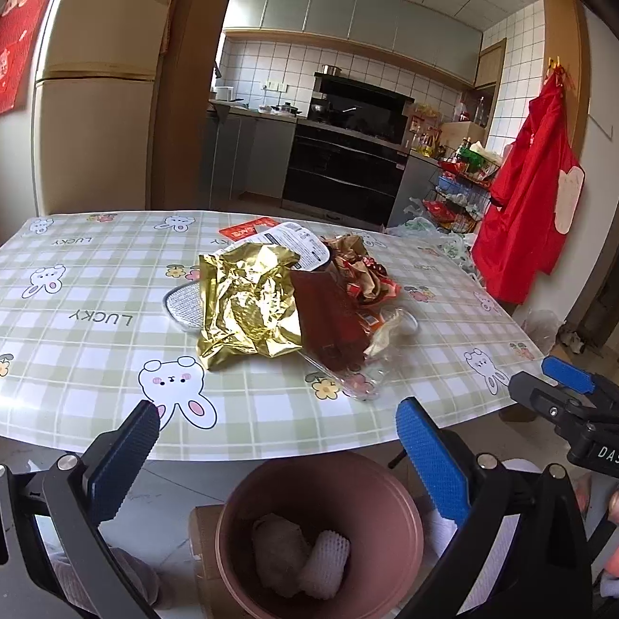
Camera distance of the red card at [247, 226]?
0.515 m
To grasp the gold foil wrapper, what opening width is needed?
0.105 m
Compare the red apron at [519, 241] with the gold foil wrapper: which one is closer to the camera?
The gold foil wrapper
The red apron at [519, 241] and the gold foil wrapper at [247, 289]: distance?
1.007 m
